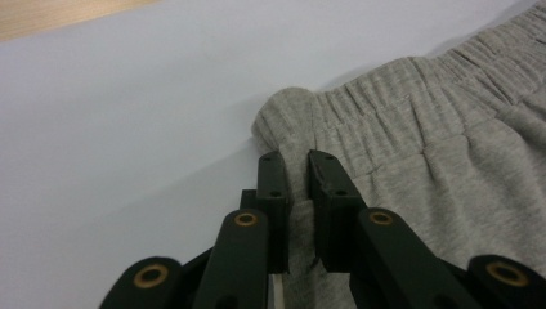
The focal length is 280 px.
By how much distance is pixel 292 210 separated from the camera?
0.09 m

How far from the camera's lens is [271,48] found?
0.16 m

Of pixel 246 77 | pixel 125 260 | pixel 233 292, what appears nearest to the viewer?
pixel 233 292

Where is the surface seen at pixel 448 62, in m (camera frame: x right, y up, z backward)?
(0.112, 0.059, -0.176)

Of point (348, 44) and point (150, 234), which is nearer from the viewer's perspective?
point (150, 234)

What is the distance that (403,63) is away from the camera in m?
0.17

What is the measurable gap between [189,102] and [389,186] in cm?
10.5

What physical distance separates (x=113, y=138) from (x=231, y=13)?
0.10 meters

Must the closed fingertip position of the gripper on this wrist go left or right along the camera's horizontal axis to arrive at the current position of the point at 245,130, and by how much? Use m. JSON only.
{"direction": "left", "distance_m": 0.023}

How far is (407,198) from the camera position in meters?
0.13

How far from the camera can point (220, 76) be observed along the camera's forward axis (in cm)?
14.9

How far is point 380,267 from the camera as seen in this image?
0.186 ft

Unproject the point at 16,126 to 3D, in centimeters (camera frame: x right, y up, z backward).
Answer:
(-11.2, 1.2, -12.1)

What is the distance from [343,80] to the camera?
168mm

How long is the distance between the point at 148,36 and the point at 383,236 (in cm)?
15.4

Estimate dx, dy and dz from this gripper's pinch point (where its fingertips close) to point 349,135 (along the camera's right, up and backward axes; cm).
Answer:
(3.0, 1.7, -3.1)

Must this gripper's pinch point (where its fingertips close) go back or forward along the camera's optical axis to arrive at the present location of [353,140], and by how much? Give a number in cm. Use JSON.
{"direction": "forward", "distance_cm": 3.0}

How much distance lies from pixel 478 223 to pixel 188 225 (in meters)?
0.12

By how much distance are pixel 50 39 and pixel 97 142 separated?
0.07 meters

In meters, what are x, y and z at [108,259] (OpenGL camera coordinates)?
(-0.063, -0.040, -0.106)

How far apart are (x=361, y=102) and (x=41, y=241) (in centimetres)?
15.7

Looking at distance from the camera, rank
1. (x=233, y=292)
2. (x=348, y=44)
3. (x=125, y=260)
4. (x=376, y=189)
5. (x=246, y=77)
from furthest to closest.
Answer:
(x=348, y=44) → (x=246, y=77) → (x=376, y=189) → (x=125, y=260) → (x=233, y=292)

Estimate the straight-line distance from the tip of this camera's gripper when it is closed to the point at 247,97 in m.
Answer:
0.06

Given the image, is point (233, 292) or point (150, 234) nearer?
point (233, 292)

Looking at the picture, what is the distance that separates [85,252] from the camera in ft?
0.35

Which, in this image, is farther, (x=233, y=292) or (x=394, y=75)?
(x=394, y=75)

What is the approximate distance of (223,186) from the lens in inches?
4.97
